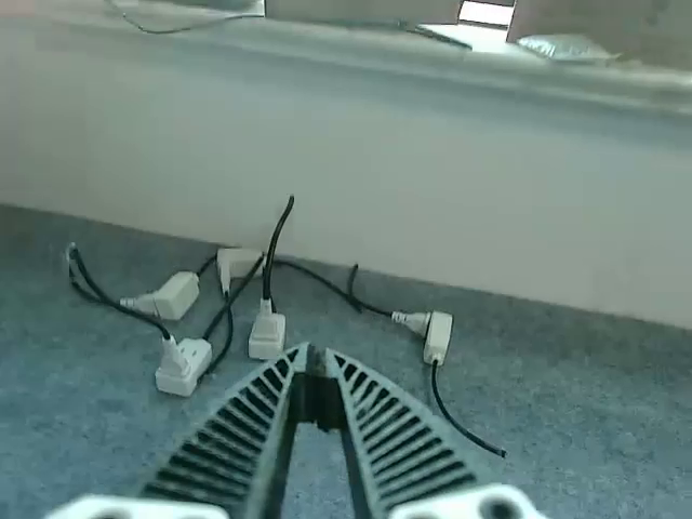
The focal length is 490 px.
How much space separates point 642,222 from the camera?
52.5cm

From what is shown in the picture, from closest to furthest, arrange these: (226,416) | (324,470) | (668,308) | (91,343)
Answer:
(226,416)
(324,470)
(91,343)
(668,308)

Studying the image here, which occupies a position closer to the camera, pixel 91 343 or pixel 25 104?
pixel 91 343

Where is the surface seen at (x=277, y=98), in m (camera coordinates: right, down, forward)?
(-0.090, -0.172, 0.523)

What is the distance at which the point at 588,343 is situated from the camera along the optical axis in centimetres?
53.3

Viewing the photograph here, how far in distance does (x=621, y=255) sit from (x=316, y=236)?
1.157 feet

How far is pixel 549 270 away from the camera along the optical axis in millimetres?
575

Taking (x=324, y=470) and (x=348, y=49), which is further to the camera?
(x=348, y=49)

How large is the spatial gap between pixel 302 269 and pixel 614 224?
353mm

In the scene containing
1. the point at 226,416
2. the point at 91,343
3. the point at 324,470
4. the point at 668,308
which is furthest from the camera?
the point at 668,308

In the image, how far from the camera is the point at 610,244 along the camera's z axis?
545mm

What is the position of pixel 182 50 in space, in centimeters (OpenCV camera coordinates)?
(-18.8, -21.9, 51.3)

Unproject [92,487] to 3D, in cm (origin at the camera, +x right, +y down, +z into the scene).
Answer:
(-18.9, 16.0, 34.3)

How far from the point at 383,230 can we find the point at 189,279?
0.742ft

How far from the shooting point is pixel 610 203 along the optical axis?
520mm

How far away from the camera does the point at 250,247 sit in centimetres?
63.1

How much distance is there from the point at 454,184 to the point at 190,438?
482 millimetres

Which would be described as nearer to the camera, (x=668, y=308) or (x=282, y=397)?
(x=282, y=397)

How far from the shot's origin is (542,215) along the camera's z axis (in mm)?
541

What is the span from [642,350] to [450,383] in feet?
0.772

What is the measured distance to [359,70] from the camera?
0.492 meters

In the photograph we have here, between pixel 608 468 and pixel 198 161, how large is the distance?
0.522 m

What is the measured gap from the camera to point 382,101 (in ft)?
1.652
